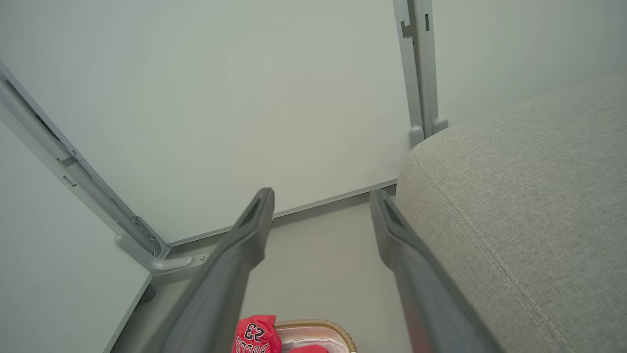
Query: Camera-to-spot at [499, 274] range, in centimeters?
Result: 22.1 centimeters.
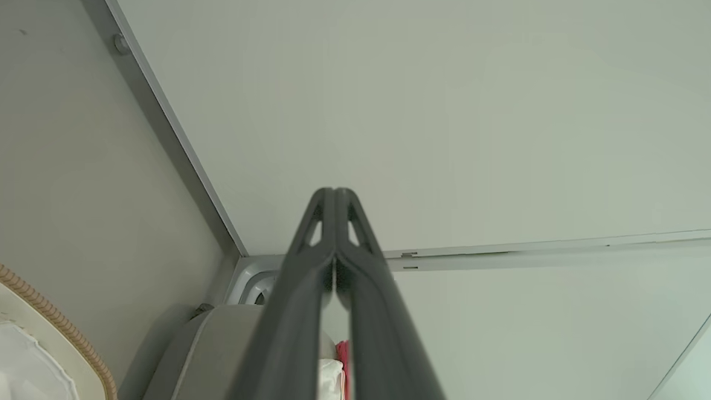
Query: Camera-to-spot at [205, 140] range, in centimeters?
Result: 71.1 centimeters.
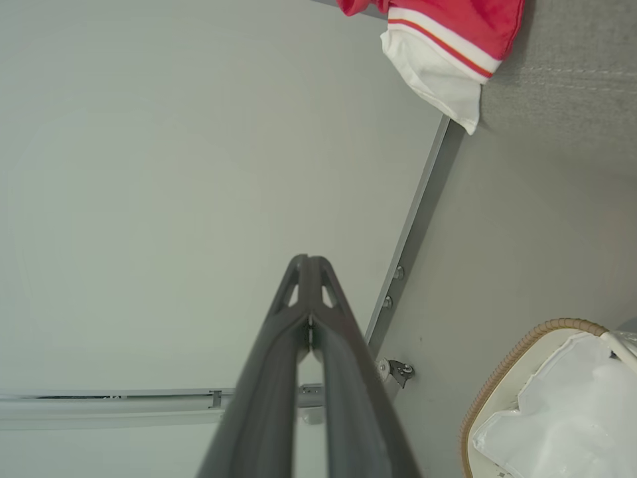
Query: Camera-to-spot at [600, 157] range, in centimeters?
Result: 20.2 centimeters.
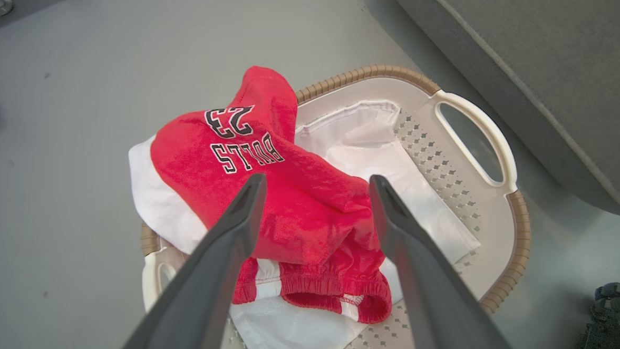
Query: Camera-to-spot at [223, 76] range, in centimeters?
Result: 42.6 centimeters.
